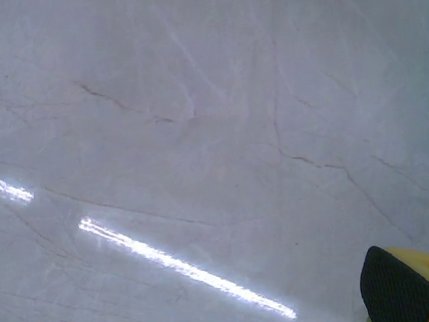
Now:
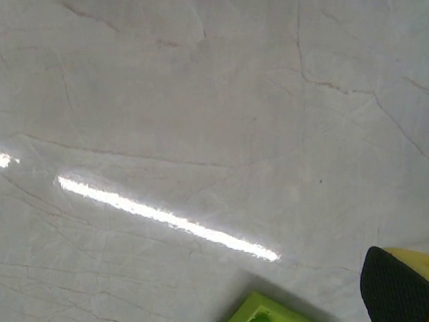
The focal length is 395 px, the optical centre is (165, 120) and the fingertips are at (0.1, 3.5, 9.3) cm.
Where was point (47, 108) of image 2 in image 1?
[62, 167]
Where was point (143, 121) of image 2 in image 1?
[141, 182]
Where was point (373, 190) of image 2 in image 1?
[346, 254]
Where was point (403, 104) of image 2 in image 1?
[372, 179]
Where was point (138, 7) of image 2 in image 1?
[141, 90]
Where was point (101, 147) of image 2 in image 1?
[104, 202]
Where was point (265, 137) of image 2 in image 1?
[246, 202]
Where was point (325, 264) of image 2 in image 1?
[302, 320]
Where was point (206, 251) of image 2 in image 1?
[192, 299]
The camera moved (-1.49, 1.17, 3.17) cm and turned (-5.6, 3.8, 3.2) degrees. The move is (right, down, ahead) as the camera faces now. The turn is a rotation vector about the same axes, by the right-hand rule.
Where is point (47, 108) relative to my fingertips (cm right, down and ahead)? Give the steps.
Match in image 1: (62, 167)
Lens distortion: small
Corrected for the turn = (62, 167) rotated by (5.6, -3.8, -3.2) degrees = (36, 135)
Disparity in y = 135 − 108 = 27 px
Pixels from centre = 135 − 120 = 15 px
Depth = (focal length × move down − pixels from centre × move ahead) ÷ disparity = (395 × 1.17 − 15 × 3.17) ÷ 27 = (462.15 − 47.55) ÷ 27 = 414.6 ÷ 27 = 15.4 cm
Right of the camera = (x − centre x) × depth ÷ focal length = (47 − 165) × 15.4 ÷ 395 = -4.6 cm
Down from the camera = (y − centre y) × depth ÷ focal length = (108 − 120) × 15.4 ÷ 395 = -0.5 cm
Offset = (right, down, depth) − fingertips = (-4.6, -0.5, 15.4) − (0.1, 3.5, 9.3) = (-4.7, -4.0, 6.1) cm
Between the fingers? no
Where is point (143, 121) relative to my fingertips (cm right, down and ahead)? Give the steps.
Match in image 1: (141, 182)
Lens distortion: small
Corrected for the turn = (141, 182) rotated by (5.6, -3.8, -3.2) degrees = (117, 145)
Disparity in x = 117 − 143 = -26 px
Pixels from centre = 117 − 165 = -48 px
Depth = (focal length × move right − pixels from centre × move ahead) ÷ disparity = (395 × (-1.49) − (-48) × 3.17) ÷ (-26) = (-588.55 − (-152.16)) ÷ (-26) = -436.39 ÷ (-26) = 16.8 cm
Right of the camera = (x − centre x) × depth ÷ focal length = (143 − 165) × 16.8 ÷ 395 = -0.9 cm
Down from the camera = (y − centre y) × depth ÷ focal length = (121 − 120) × 16.8 ÷ 395 = 0.0 cm
Offset = (right, down, depth) − fingertips = (-0.9, 0.0, 16.8) − (0.1, 3.5, 9.3) = (-1.0, -3.5, 7.5) cm
Between the fingers? no
